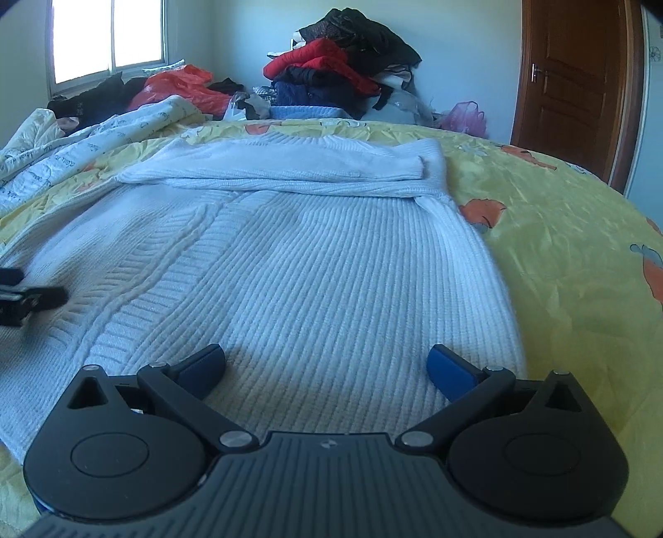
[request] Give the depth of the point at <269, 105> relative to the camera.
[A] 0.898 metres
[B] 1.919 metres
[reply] A
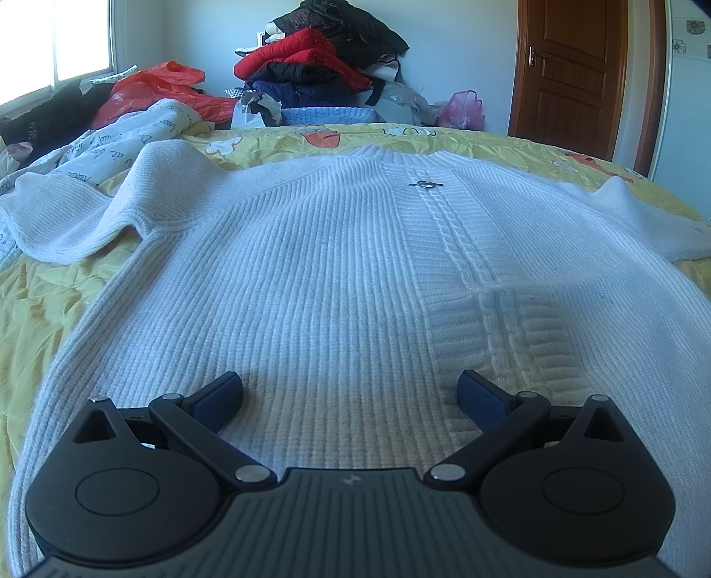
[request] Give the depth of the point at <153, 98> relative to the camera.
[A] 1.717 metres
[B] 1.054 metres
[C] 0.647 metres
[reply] C
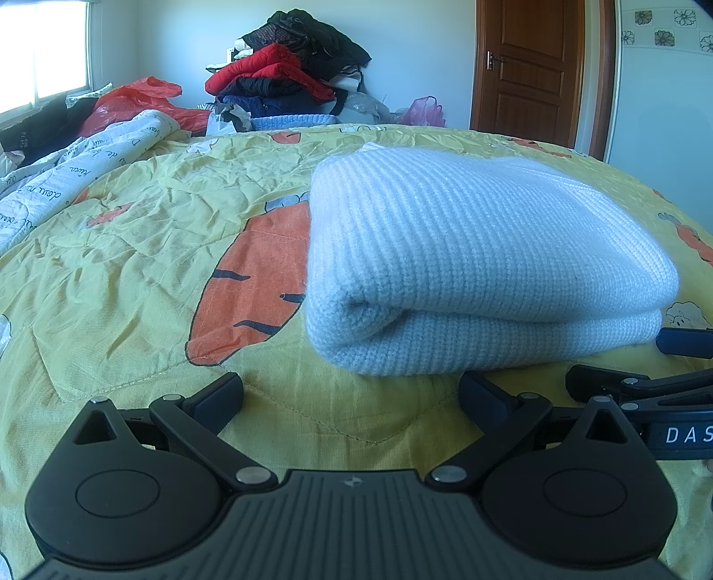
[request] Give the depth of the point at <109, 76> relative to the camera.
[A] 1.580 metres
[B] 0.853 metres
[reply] A
